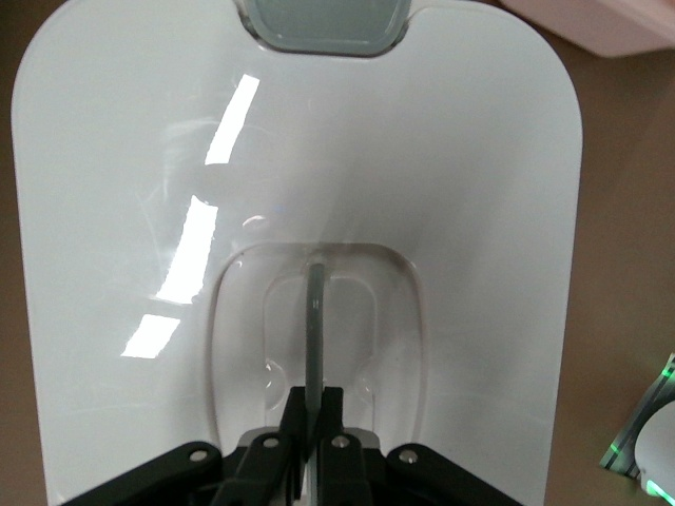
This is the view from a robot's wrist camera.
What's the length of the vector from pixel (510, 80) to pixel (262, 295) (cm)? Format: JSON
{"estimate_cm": 16.8}
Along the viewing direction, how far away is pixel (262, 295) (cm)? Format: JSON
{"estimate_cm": 21.7}
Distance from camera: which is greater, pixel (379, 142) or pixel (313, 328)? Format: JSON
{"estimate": "pixel (379, 142)"}
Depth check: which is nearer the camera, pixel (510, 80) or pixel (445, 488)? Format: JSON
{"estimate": "pixel (445, 488)"}
